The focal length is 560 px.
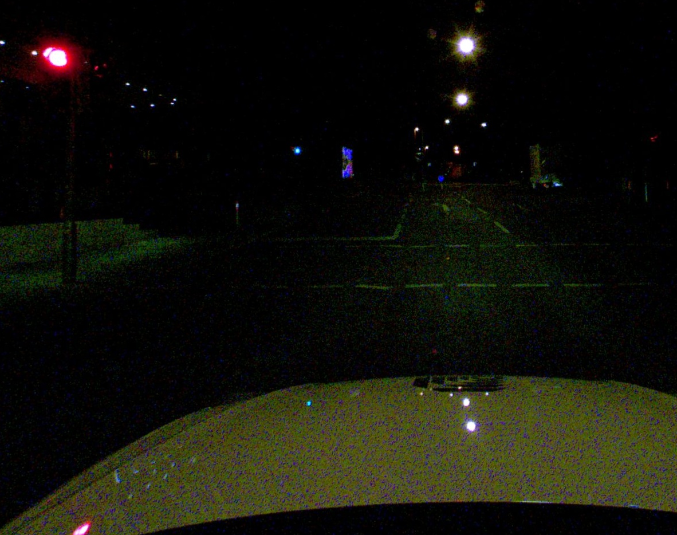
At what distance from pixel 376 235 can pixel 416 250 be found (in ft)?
9.15

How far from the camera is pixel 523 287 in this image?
7.07m

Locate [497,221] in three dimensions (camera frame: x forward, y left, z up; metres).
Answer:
(15.76, -4.65, 1.21)

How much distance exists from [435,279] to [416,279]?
0.29m

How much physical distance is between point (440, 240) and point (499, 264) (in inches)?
130

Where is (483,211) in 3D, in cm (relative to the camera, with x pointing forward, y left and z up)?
(1955, -524, 187)

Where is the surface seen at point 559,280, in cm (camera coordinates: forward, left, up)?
(730, -301, -23)

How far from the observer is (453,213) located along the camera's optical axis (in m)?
19.0

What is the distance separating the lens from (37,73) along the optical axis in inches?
381

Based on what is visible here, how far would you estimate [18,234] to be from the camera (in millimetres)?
9718

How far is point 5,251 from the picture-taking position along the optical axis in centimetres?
952

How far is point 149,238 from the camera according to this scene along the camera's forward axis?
42.9 feet

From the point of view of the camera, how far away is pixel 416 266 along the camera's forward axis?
889 cm

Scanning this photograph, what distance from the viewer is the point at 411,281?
7814 millimetres

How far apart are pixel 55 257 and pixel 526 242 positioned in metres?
8.54

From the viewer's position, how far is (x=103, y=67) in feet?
27.1
